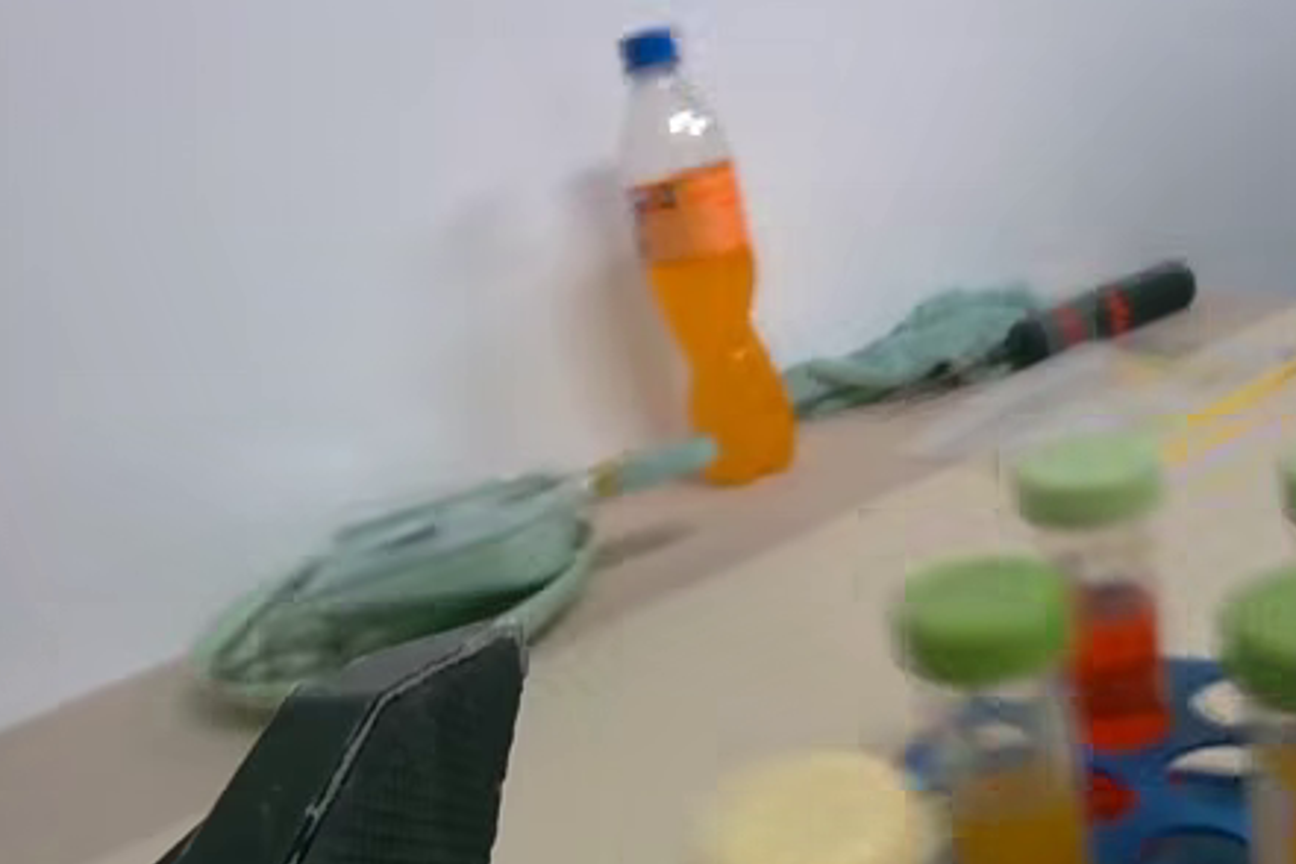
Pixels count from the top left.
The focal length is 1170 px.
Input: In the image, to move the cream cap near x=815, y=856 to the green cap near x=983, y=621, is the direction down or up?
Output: up
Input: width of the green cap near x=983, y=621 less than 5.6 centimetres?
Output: yep
